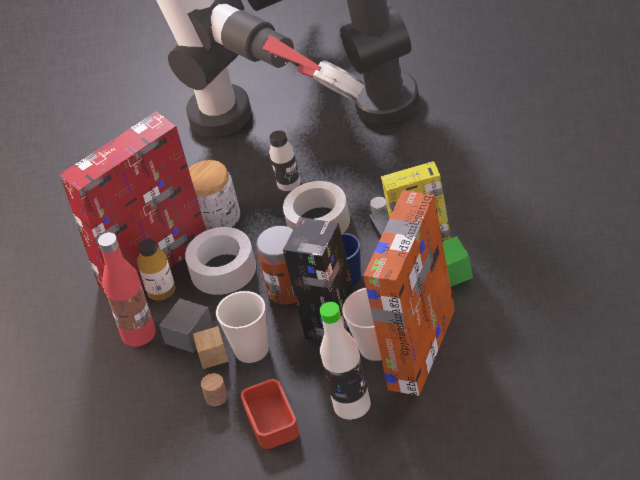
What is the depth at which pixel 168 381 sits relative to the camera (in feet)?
11.75

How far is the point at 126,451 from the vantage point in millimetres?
3491

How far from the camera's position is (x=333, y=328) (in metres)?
3.33

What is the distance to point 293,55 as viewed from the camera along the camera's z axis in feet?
12.10

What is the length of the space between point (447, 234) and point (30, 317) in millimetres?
737

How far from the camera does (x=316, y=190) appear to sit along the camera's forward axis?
12.408ft

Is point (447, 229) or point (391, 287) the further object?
point (447, 229)

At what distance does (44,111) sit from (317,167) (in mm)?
583

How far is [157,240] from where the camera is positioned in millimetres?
3712

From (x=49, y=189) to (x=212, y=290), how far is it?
1.463 ft

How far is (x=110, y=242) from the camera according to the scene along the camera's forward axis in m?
3.50

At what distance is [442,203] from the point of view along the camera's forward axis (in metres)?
3.61

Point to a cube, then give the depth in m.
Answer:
(210, 347), 3.559 m

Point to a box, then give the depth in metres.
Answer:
(317, 272), 3.456 metres

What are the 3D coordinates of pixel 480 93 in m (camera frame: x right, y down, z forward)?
(0.294, -0.268, 3.951)

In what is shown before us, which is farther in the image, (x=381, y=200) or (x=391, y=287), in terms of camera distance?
(x=381, y=200)

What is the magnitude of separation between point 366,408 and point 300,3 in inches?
41.74

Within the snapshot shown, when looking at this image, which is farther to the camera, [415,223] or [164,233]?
[164,233]

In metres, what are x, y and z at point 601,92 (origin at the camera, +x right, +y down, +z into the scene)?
(0.509, -0.267, 3.900)
